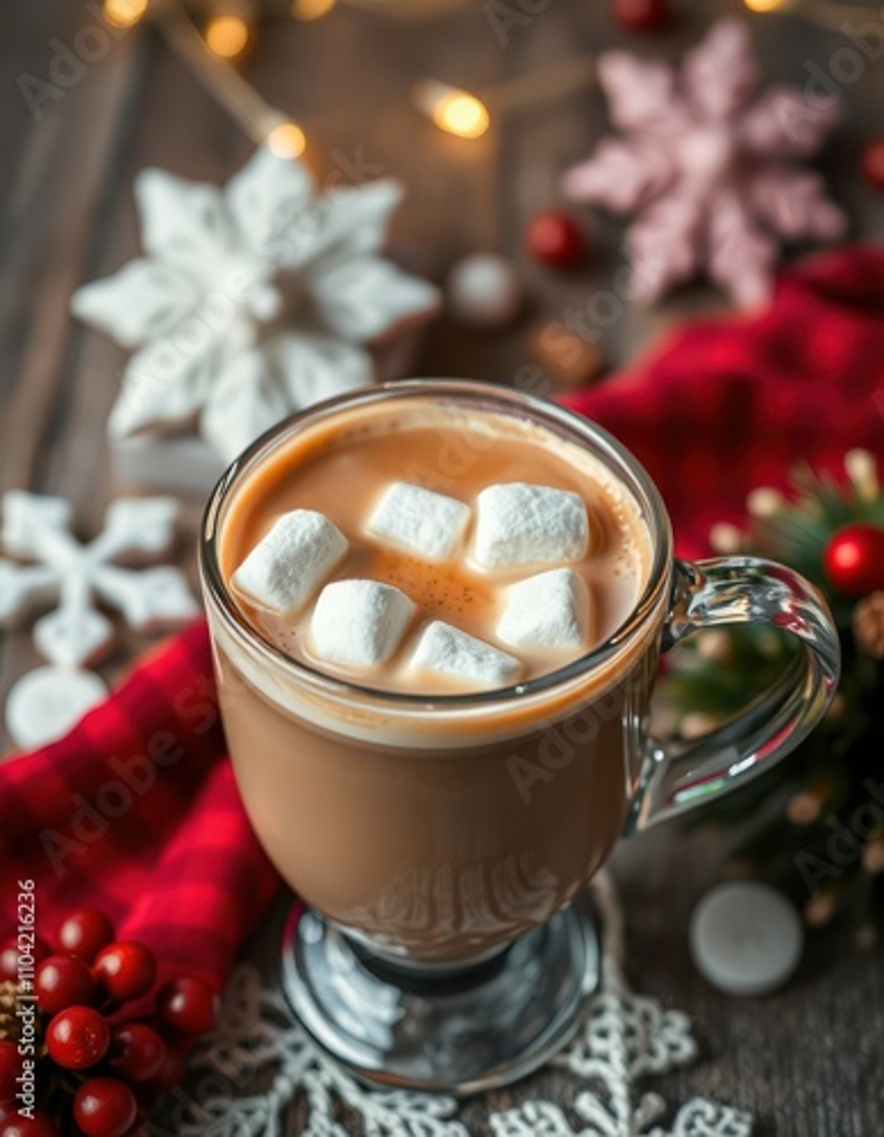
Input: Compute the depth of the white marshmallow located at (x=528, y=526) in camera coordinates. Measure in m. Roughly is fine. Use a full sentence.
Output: The camera is separated from the white marshmallow located at (x=528, y=526) by 0.45 metres.
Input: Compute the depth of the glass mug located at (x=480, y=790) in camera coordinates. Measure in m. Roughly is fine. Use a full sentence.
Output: The camera is separated from the glass mug located at (x=480, y=790) by 0.43 metres.
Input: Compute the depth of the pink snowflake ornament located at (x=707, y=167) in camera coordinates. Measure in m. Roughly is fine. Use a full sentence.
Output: The camera is separated from the pink snowflake ornament located at (x=707, y=167) by 0.63 metres.
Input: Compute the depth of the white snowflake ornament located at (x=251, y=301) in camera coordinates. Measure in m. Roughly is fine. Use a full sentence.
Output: The camera is separated from the white snowflake ornament located at (x=251, y=301) by 0.58 metres.
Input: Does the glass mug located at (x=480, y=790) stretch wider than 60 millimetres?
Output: yes
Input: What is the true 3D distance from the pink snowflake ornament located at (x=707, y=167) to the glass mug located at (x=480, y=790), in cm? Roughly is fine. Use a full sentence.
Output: A string stretched from the pink snowflake ornament located at (x=707, y=167) to the glass mug located at (x=480, y=790) would measure 25 centimetres.
